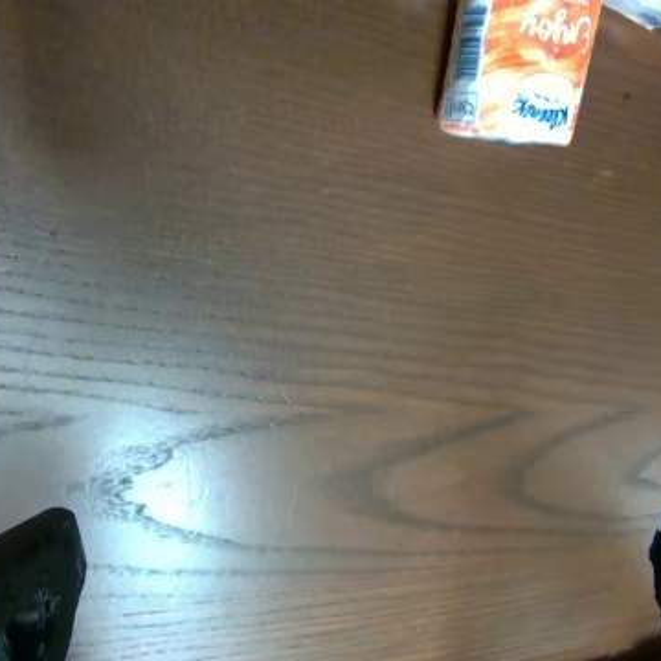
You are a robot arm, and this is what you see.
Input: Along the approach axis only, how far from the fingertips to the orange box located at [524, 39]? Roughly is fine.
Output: That'd be 18cm.
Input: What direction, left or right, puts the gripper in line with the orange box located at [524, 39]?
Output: Right, that's it.
